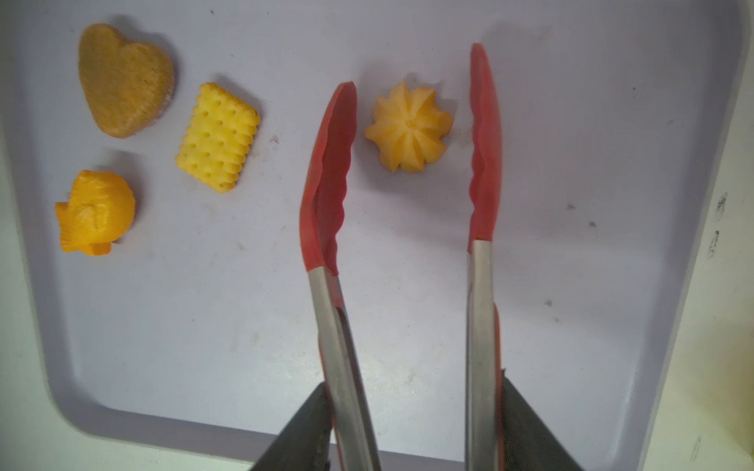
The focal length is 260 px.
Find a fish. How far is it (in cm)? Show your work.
Position in the image: (95, 212)
Opposite edges: (94, 255), (96, 171)
Span in the image = sqrt((96 - 94)**2 + (255 - 171)**2) = 84 px
Real span ~ 4.6 cm
Distance from the camera = focal length * real span / span in the image = 260 * 4.6 / 84 = 14.2 cm
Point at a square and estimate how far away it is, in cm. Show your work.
Position in the image: (218, 136)
Opposite edges: (201, 182), (233, 95)
Span in the image = sqrt((233 - 201)**2 + (182 - 95)**2) = 93 px
Real span ~ 4.9 cm
Distance from the camera = focal length * real span / span in the image = 260 * 4.9 / 93 = 13.7 cm
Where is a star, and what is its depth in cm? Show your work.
Position in the image: (407, 132)
Opposite edges: (378, 147), (440, 109)
Span in the image = sqrt((440 - 378)**2 + (147 - 109)**2) = 73 px
Real span ~ 3.7 cm
Distance from the camera = focal length * real span / span in the image = 260 * 3.7 / 73 = 13.2 cm
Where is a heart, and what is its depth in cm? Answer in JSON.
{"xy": [124, 79], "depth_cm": 14.3}
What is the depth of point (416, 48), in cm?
14.2
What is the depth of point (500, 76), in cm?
14.1
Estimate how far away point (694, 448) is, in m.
0.163
